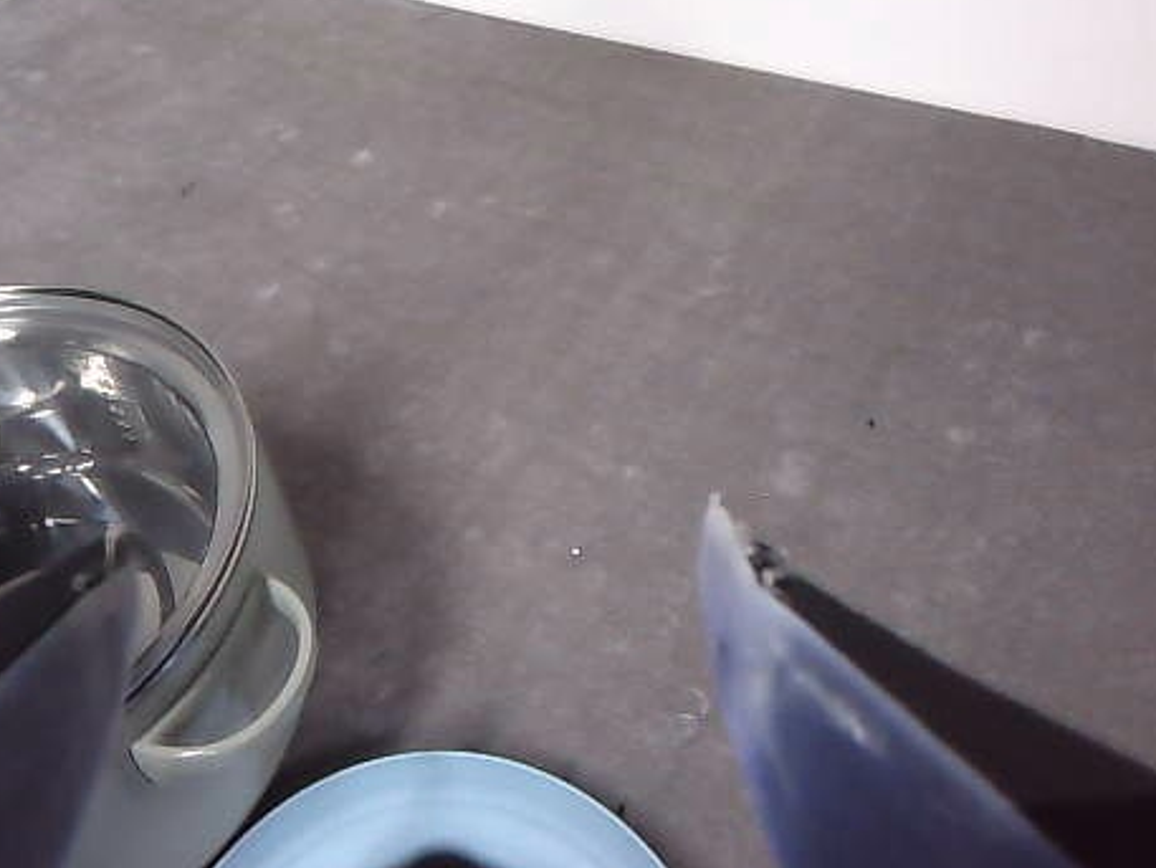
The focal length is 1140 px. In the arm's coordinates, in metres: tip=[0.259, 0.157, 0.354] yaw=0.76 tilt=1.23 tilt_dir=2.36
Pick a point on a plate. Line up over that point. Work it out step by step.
Plate: at (486, 836)
Spot straight below the gripper: below the picture
Error right in the picture ≈ 0.007 m
Error up in the picture ≈ 0.123 m
Picture right, in the arm's axes = (cos(yaw), sin(yaw)) = (cos(0.76), sin(0.76)) = (0.725, 0.689)
Picture up, in the arm's axes = (-sin(yaw), cos(yaw)) = (-0.689, 0.725)
Move = error right · picture right + error up · picture up = 0.007 · (0.725, 0.689) + 0.123 · (-0.689, 0.725) = (-0.080, 0.094) m
Goal = tip + move = (0.259, 0.157) + (-0.080, 0.094) = (0.179, 0.251) m
Length of the move = √((-0.080)² + 0.094²) = 0.123 m
Lined up before moving (within 0.02 m)? 0.123 ≥ 0.02, so no
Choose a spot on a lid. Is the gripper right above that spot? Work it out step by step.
Lid: at (120, 421)
Spot straight below the gripper: below the picture
Error right in the picture ≈ -0.147 m
Error up in the picture ≈ 0.268 m
Picture right, in the arm's axes = (cos(yaw), sin(yaw)) = (cos(0.76), sin(0.76)) = (0.725, 0.689)
Picture up, in the arm's axes = (-sin(yaw), cos(yaw)) = (-0.689, 0.725)
Move = error right · picture right + error up · picture up = -0.147 · (0.725, 0.689) + 0.268 · (-0.689, 0.725) = (-0.291, 0.093) m
Goal = tip + move = (0.259, 0.157) + (-0.291, 0.093) = (-0.032, 0.250) m
Length of the move = √((-0.291)² + 0.093²) = 0.305 m
Lined up (within 0.02 m)? 0.305 ≥ 0.02, so no
